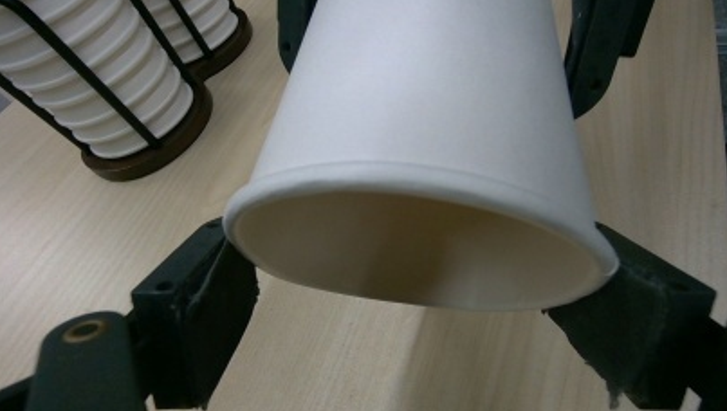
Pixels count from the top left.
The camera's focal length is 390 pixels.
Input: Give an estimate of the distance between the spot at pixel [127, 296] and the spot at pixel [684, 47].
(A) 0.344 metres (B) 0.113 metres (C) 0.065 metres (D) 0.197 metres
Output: A
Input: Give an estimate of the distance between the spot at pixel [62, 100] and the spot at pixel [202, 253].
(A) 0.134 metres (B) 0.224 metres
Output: B
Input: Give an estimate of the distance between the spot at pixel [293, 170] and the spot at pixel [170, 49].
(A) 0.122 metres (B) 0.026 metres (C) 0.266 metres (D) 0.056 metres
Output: C
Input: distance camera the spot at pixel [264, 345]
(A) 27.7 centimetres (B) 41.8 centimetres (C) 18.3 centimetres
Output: C
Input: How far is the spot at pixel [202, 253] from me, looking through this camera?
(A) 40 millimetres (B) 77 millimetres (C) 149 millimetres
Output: B
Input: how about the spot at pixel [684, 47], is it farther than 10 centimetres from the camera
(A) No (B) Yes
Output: B
